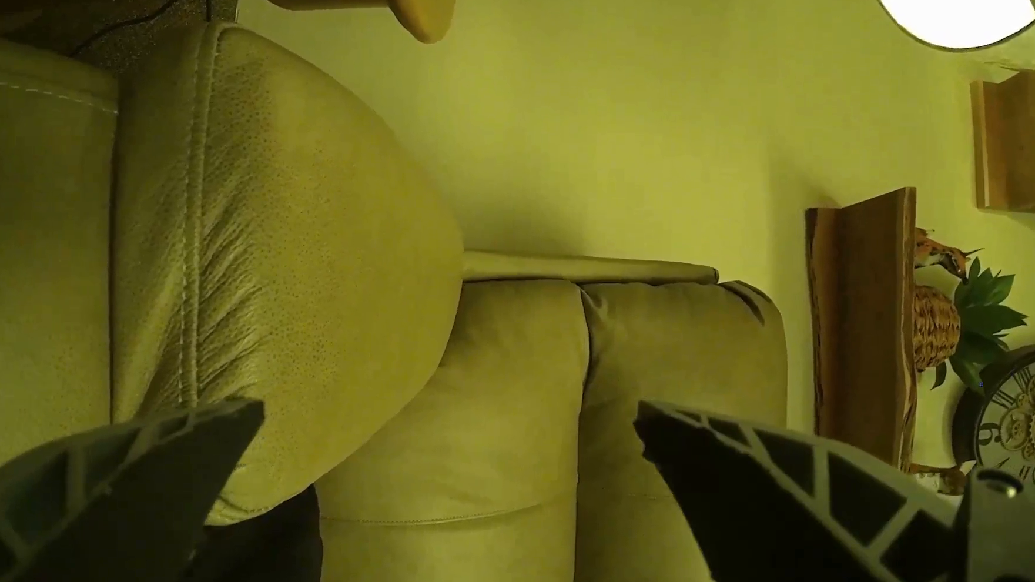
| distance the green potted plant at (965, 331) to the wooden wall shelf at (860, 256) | 264mm. |
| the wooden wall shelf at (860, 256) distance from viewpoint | 1040mm. |
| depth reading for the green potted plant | 975mm. |
